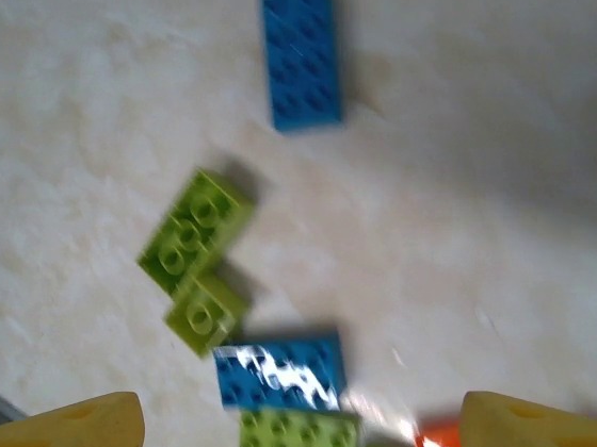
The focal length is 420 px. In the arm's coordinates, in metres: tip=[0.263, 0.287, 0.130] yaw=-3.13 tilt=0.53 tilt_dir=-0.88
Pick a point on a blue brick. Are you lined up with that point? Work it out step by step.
Blue brick: pixel (277, 376)
Where the gripper would land: (384, 315)
Offset right in the image ≈ -0.048 m
Offset up in the image ≈ -0.030 m
Image right, in the arm's axes = (cos(yaw), sin(yaw)) = (cos(-3.13), sin(-3.13)) = (-1.000, -0.012)
Image up, in the arm's axes = (-sin(yaw), cos(yaw)) = (0.012, -1.000)
Move = offset right × image right + offset up × image up = -0.048 × (-1.000, -0.012) + (-0.030) × (0.012, -1.000) = (0.048, 0.031) m
Target = tip + move = (0.263, 0.287) + (0.048, 0.031) = (0.311, 0.318) m
Length of the move = √(0.048² + 0.031²) = 0.057 m
Lined up (within 0.02 m)? 0.057 ≥ 0.02, so no
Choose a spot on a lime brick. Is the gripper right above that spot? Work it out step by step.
Lime brick: pixel (299, 444)
Where the gripper would land: (384, 315)
Offset right in the image ≈ -0.041 m
Offset up in the image ≈ -0.068 m
Image right, in the arm's axes = (cos(yaw), sin(yaw)) = (cos(-3.13), sin(-3.13)) = (-1.000, -0.012)
Image up, in the arm's axes = (-sin(yaw), cos(yaw)) = (0.012, -1.000)
Move = offset right × image right + offset up × image up = -0.041 × (-1.000, -0.012) + (-0.068) × (0.012, -1.000) = (0.040, 0.068) m
Target = tip + move = (0.263, 0.287) + (0.040, 0.068) = (0.303, 0.355) m
Length of the move = √(0.040² + 0.068²) = 0.079 m
Lined up (within 0.02 m)? 0.079 ≥ 0.02, so no
